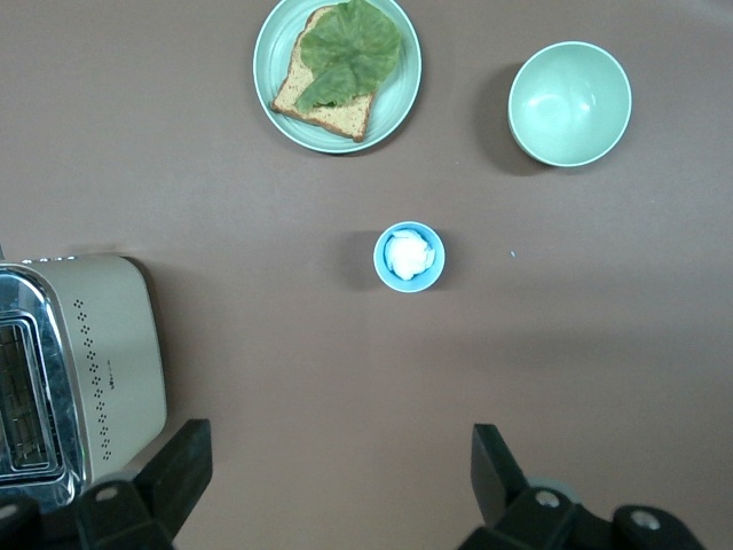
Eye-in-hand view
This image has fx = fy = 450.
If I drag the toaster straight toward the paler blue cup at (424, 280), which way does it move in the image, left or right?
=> right
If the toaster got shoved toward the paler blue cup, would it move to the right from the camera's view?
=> yes
